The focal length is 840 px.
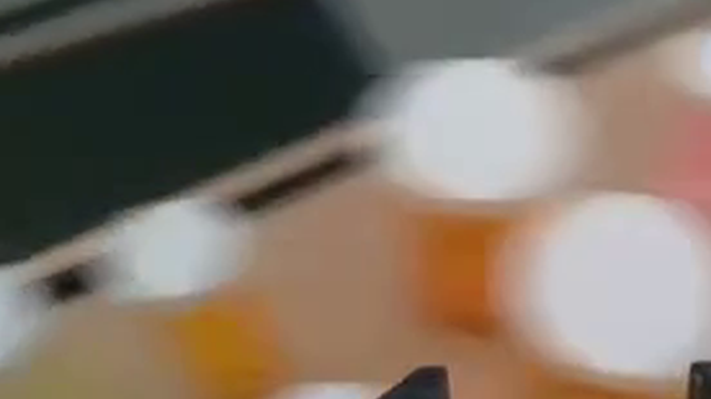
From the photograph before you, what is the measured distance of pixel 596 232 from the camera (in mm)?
169

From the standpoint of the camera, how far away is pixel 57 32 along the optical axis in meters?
1.760

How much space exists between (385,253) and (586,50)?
11.9cm

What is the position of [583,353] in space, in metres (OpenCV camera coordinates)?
(0.044, 0.029, 0.153)

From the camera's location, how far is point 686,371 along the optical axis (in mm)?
148

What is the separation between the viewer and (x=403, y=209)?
0.261 m

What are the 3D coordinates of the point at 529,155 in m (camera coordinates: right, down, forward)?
(0.039, -0.010, 0.184)

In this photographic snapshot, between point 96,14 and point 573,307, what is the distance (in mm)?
1749

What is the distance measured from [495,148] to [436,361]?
71 millimetres

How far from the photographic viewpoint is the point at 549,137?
0.614 feet

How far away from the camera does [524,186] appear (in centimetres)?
17.9

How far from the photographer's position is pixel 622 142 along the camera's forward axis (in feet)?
0.883

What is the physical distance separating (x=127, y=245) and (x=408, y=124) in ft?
0.217

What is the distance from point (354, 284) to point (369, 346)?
0.84 inches

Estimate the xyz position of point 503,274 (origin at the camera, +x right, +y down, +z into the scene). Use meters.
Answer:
(0.037, 0.019, 0.205)

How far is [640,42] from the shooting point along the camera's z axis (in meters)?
0.299

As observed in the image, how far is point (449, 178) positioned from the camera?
0.183 meters
